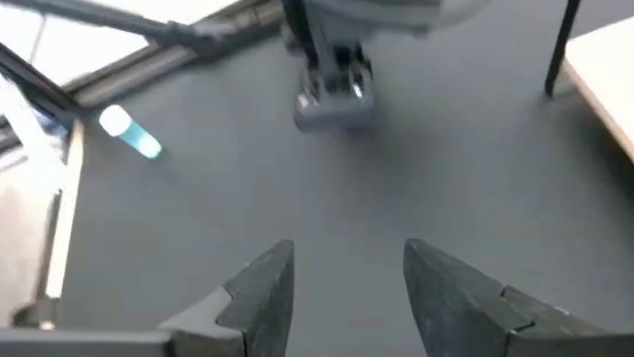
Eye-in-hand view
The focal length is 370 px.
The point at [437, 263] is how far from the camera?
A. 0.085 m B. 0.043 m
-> A
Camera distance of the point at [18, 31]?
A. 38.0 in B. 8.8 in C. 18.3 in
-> C
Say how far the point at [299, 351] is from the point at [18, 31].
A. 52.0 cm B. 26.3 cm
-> A
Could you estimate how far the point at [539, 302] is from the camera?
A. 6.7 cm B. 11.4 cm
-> A
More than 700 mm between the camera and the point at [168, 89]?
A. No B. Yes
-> A
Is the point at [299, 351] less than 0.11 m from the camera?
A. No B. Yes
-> A
